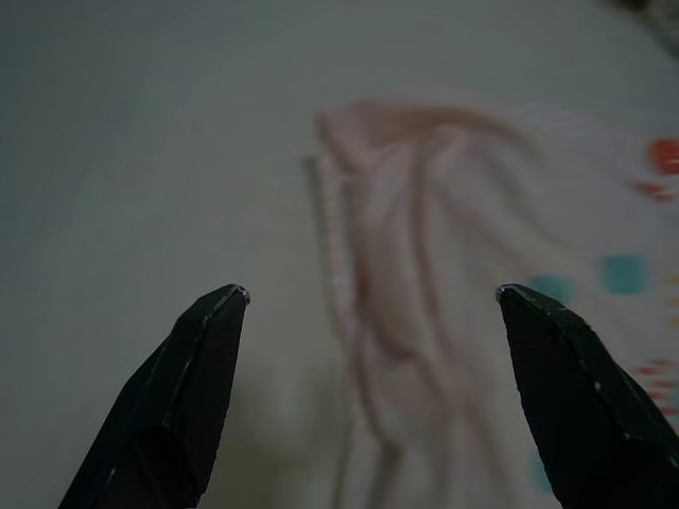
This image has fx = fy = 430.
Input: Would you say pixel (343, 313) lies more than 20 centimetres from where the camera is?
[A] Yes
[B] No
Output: A
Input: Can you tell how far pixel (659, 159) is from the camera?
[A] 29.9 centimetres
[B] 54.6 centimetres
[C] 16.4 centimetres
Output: A
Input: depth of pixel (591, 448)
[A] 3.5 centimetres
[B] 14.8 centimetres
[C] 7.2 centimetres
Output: C
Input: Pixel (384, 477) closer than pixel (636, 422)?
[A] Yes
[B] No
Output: B
